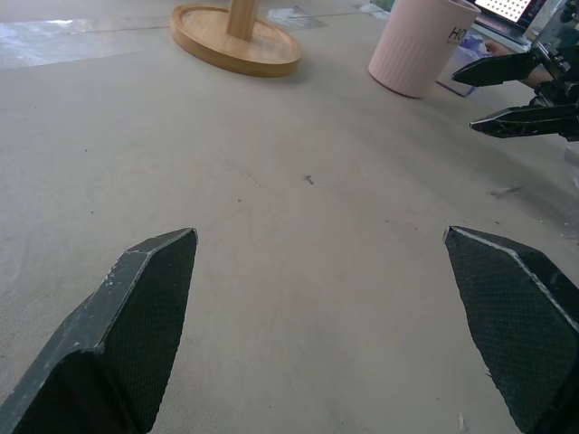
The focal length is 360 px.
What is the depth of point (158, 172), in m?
0.197
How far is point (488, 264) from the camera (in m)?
0.079
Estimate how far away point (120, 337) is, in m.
0.060
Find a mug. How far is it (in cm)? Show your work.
Pixel: (418, 44)
Endpoints: (388, 20), (449, 59)
Apparent size = √((449 - 388)² + (59 - 20)²) = 72 px
Physical size ≈ 7.5 cm
Distance from the camera = focal length × physical size / apparent size = 360 × 7.5 / 72 = 37.5 cm
